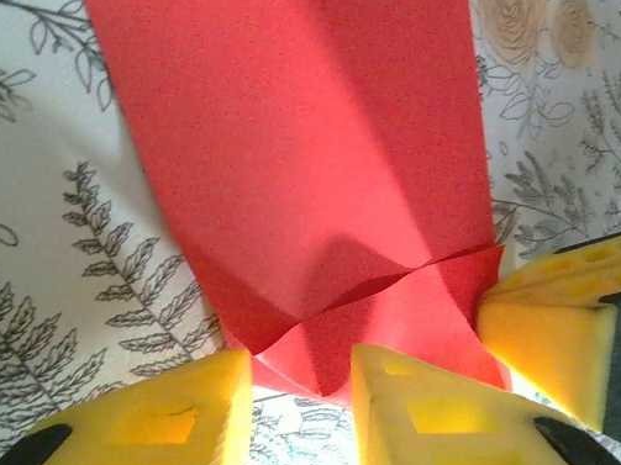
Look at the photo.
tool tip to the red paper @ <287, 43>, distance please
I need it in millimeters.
67 mm from the fingertips.
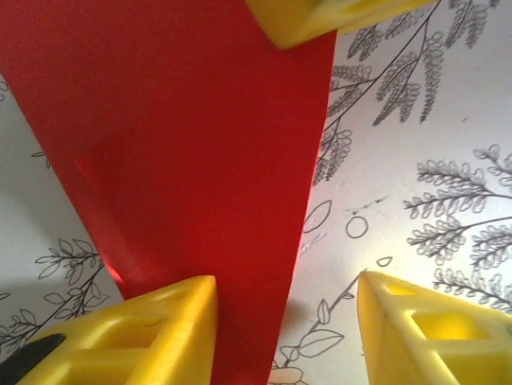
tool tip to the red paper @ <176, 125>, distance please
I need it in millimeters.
53 mm from the fingertips.
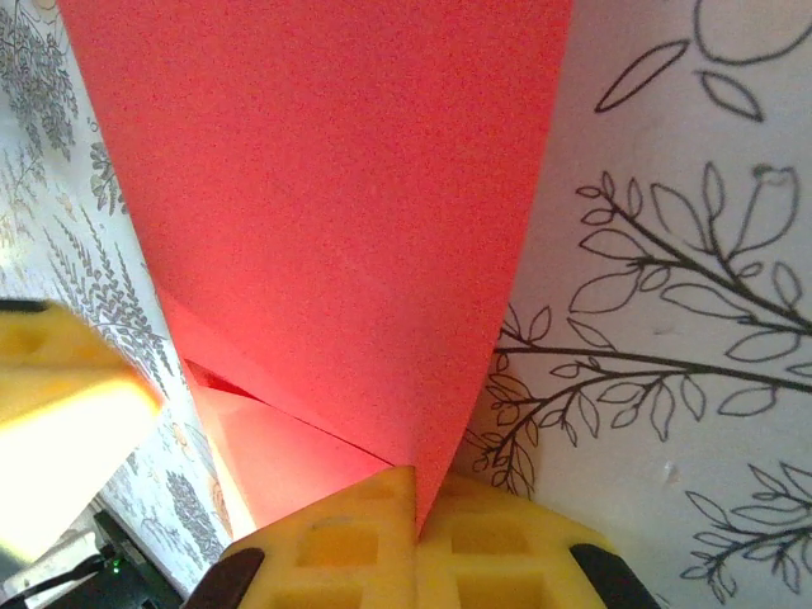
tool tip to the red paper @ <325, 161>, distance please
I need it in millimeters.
62 mm from the fingertips.
